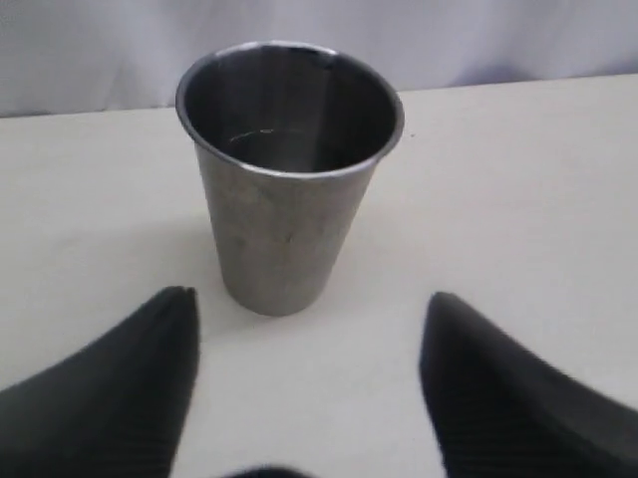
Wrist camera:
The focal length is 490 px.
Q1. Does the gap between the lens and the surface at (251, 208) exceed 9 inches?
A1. No.

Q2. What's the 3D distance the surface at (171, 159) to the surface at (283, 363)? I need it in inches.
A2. 6.7 inches.

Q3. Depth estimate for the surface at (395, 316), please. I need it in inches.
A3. 11.1 inches.

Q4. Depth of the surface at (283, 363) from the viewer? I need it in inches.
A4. 10.0 inches.

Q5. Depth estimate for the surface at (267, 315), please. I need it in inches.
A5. 10.5 inches.

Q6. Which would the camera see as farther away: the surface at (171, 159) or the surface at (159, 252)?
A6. The surface at (171, 159).

